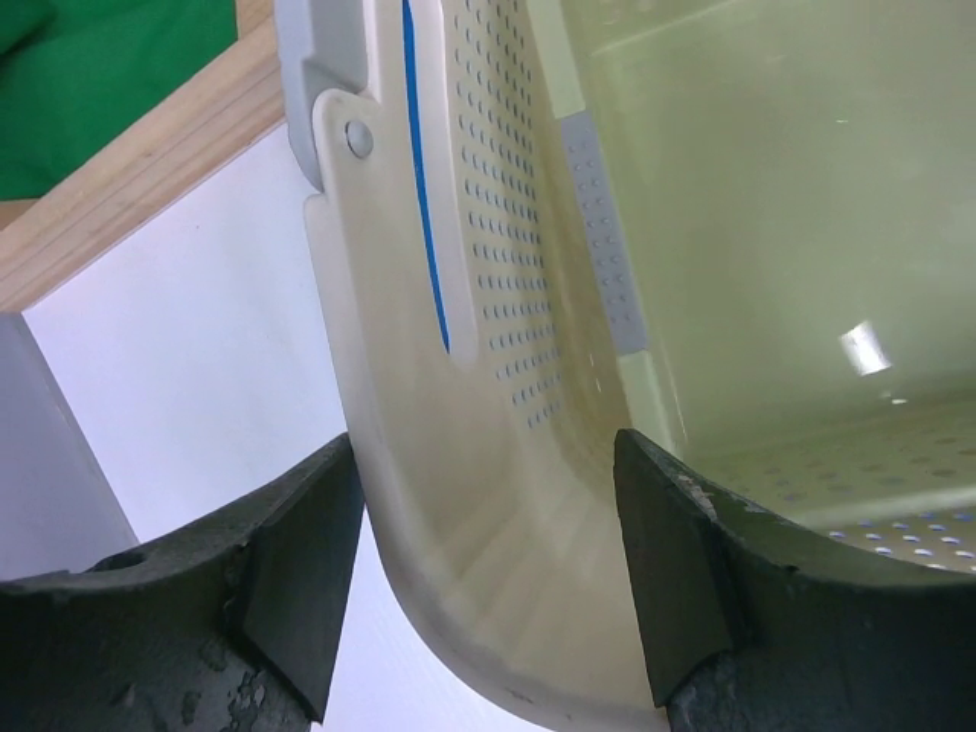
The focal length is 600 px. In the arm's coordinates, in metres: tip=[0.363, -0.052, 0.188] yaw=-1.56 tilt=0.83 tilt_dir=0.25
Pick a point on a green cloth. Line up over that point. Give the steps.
Green cloth: at (86, 64)
Spot straight below the gripper: (572, 376)
Offset right in the image ≈ -0.270 m
Offset up in the image ≈ 0.174 m
Image right, in the arm's axes = (cos(yaw), sin(yaw)) = (cos(-1.56), sin(-1.56)) = (0.011, -1.000)
Image up, in the arm's axes = (-sin(yaw), cos(yaw)) = (1.000, 0.011)
Move = offset right · image right + offset up · image up = -0.270 · (0.011, -1.000) + 0.174 · (1.000, 0.011) = (0.171, 0.272) m
Goal = tip + move = (0.363, -0.052) + (0.171, 0.272) = (0.534, 0.220) m
Distance to move = √(0.171² + 0.272²) = 0.321 m
Lined up before the move (within 0.02 m)? 0.321 ≥ 0.02, so no
